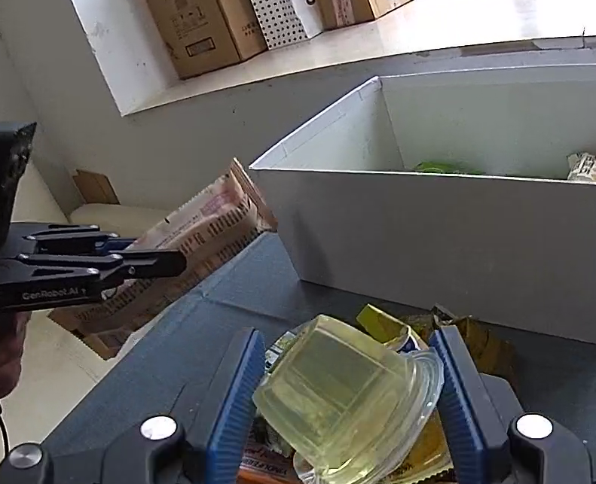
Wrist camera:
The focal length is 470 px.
Question: camera to point (80, 35) distance pls
Measure in metres. Digits only.
Answer: 0.88

Question: At what distance from the camera does point (45, 354) appear? Measure in metres. Digits only.
Answer: 0.99

Question: Please tell me the depth of point (29, 212) as seen from the camera. Measure in metres. Digits only.
Answer: 1.20

Question: Say the depth of point (78, 110). Measure in metres. Digits only.
Answer: 1.08

